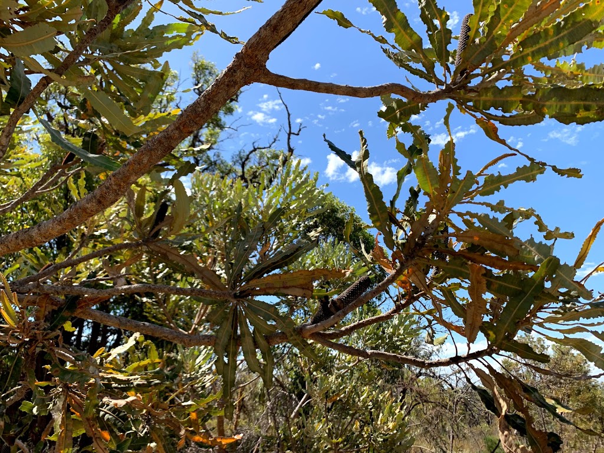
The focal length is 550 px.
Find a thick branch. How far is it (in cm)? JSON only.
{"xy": [119, 291], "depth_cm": 95.0}
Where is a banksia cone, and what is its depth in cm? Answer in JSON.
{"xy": [341, 299], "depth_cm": 91.6}
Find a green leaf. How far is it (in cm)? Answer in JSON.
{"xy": [374, 196], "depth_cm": 79.0}
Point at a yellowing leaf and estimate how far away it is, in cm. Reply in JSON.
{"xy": [475, 301], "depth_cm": 76.1}
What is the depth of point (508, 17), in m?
0.67
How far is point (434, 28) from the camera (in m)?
0.73
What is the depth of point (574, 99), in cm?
67.9
